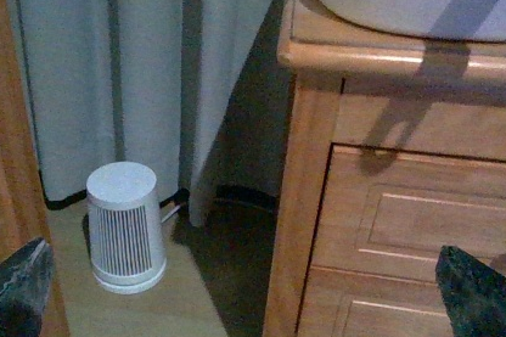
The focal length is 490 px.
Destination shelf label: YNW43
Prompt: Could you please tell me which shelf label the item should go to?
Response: Shelf label YNW43

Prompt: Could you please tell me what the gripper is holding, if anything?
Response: The gripper doesn't appear to be holding anything.

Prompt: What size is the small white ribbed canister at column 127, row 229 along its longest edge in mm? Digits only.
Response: 225

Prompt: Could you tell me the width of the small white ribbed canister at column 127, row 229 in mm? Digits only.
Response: 119

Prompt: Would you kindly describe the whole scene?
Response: A white, slatted cylindrical object stands on the floor in front of pale blue-grey curtains. On the right is a wooden piece of furniture with panelled fronts and a large pale rounded object on top. Dark gripper tips show at the lower left and right edges.

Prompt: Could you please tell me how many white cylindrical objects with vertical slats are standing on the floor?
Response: There is one.

